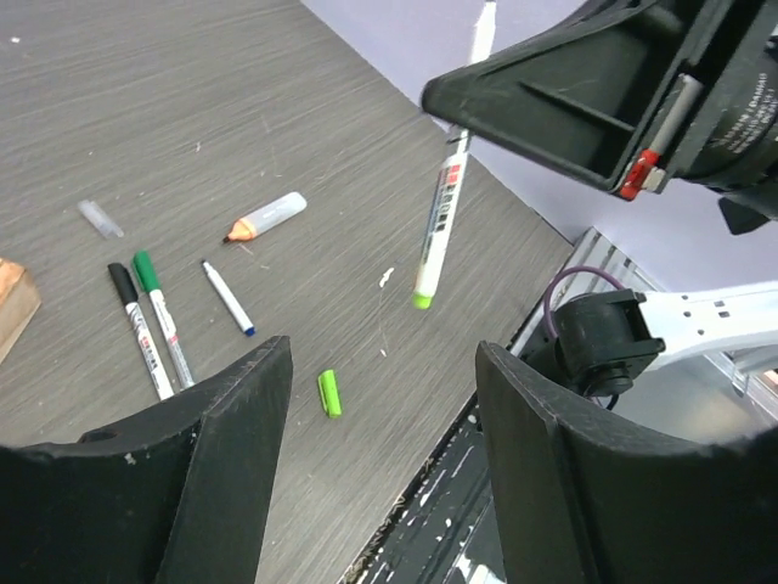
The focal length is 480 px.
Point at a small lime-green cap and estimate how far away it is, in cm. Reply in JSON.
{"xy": [330, 392], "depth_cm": 42.5}
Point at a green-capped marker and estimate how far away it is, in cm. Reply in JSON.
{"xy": [167, 326], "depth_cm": 39.7}
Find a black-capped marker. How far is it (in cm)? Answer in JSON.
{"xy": [142, 335], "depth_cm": 38.5}
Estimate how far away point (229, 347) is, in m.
0.42
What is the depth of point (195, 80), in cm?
56.1
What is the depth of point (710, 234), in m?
0.65
